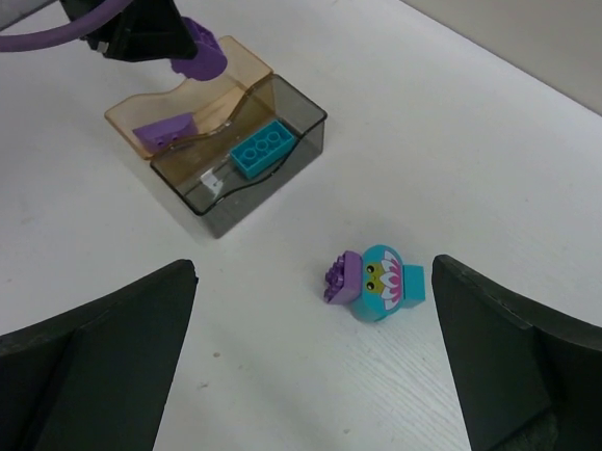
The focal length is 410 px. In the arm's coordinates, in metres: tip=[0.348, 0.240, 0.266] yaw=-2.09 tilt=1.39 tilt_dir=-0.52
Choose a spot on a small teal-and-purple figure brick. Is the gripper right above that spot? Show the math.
Small teal-and-purple figure brick: pixel (372, 282)
Going straight down, the gripper lands at: (317, 371)
Error right in the image: about 0.047 m
Error up in the image: about 0.066 m
Image right, in the arm's axes = (cos(yaw), sin(yaw)) = (cos(-2.09), sin(-2.09)) = (-0.496, -0.868)
Image up, in the arm's axes = (-sin(yaw), cos(yaw)) = (0.868, -0.496)
Move = error right * image right + error up * image up = 0.047 * (-0.496, -0.868) + 0.066 * (0.868, -0.496) = (0.034, -0.074) m
Target = tip + move = (0.348, 0.240) + (0.034, -0.074) = (0.382, 0.166) m
Distance to move = sqrt(0.034^2 + (-0.074)^2) = 0.081 m
Lined up (within 0.02 m)? 0.081 >= 0.02, so no
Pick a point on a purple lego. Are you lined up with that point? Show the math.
Purple lego: pixel (208, 64)
Going straight down, the gripper lands at: (317, 371)
Error right in the image: about -0.097 m
Error up in the image: about 0.238 m
Image right, in the arm's axes = (cos(yaw), sin(yaw)) = (cos(-2.09), sin(-2.09)) = (-0.496, -0.868)
Image up, in the arm's axes = (-sin(yaw), cos(yaw)) = (0.868, -0.496)
Move = error right * image right + error up * image up = -0.097 * (-0.496, -0.868) + 0.238 * (0.868, -0.496) = (0.255, -0.034) m
Target = tip + move = (0.348, 0.240) + (0.255, -0.034) = (0.603, 0.206) m
Distance to move = sqrt(0.255^2 + (-0.034)^2) = 0.257 m
Lined up (within 0.02 m)? 0.257 >= 0.02, so no
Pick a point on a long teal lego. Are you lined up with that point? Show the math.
Long teal lego: pixel (273, 141)
Going straight down, the gripper lands at: (317, 371)
Error right in the image: about -0.047 m
Error up in the image: about 0.225 m
Image right, in the arm's axes = (cos(yaw), sin(yaw)) = (cos(-2.09), sin(-2.09)) = (-0.496, -0.868)
Image up, in the arm's axes = (-sin(yaw), cos(yaw)) = (0.868, -0.496)
Move = error right * image right + error up * image up = -0.047 * (-0.496, -0.868) + 0.225 * (0.868, -0.496) = (0.219, -0.071) m
Target = tip + move = (0.348, 0.240) + (0.219, -0.071) = (0.567, 0.169) m
Distance to move = sqrt(0.219^2 + (-0.071)^2) = 0.230 m
Lined up (within 0.02 m)? 0.230 >= 0.02, so no
